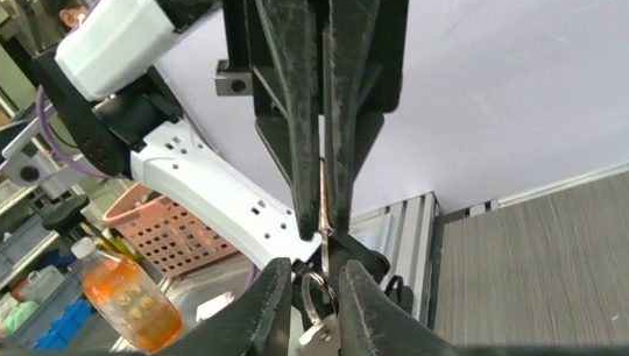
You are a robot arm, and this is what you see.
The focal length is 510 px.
The camera is separated from the spot at (x=544, y=269) by 512 millimetres.
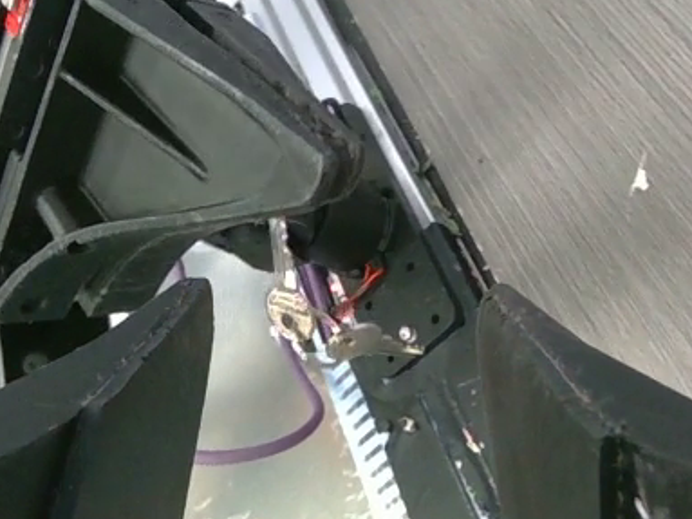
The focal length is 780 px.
The camera is separated from the spot at (x=82, y=416) by 84 millimetres.
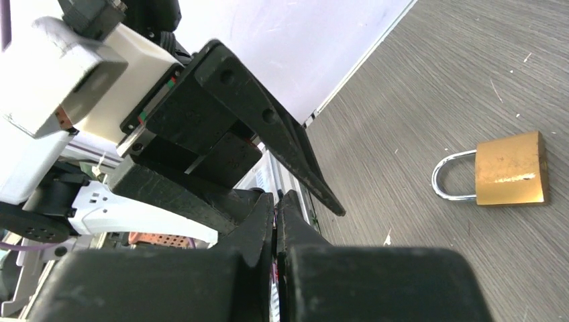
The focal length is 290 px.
The camera is separated from the spot at (x=535, y=128) by 270 millimetres.
